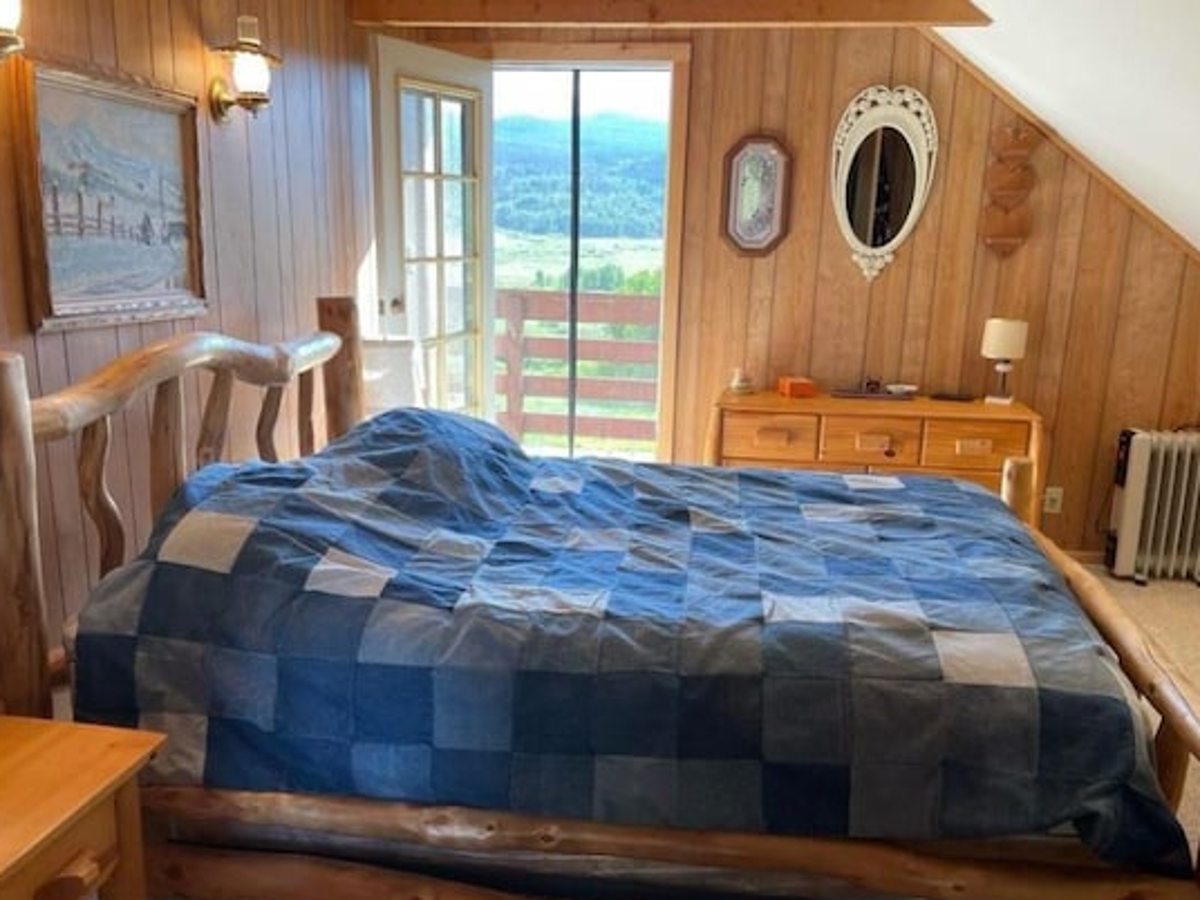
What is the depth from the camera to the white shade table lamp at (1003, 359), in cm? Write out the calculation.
Opposite edges: (1007, 318), (996, 403)
Real size across the view ≈ 33.1 cm
Size in pixels = √((1007 − 996)² + (403 − 318)²) = 86 px
Focal length ≈ 1000 px
Distance from the camera = focal length × real size ÷ size in pixels = 1000 × 33.1 ÷ 86 = 384.9 cm
